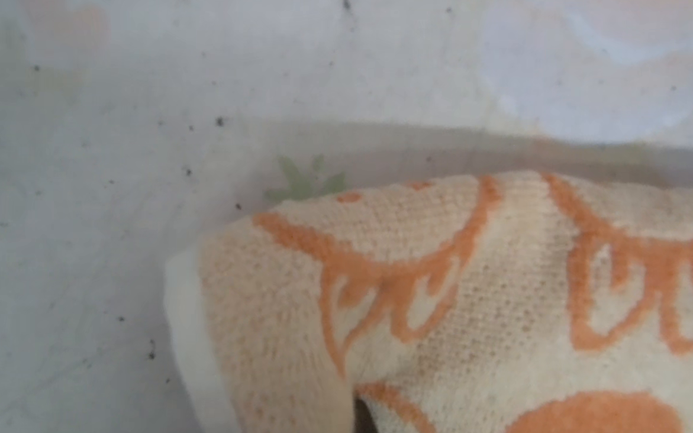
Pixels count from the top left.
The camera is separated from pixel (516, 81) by nine centimetres.
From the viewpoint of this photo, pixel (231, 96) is eight centimetres away.
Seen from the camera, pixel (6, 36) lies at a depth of seven centimetres.
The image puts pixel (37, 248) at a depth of eight centimetres.
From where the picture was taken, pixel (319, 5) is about eight centimetres away.
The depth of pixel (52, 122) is eight centimetres.
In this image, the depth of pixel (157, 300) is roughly nine centimetres.
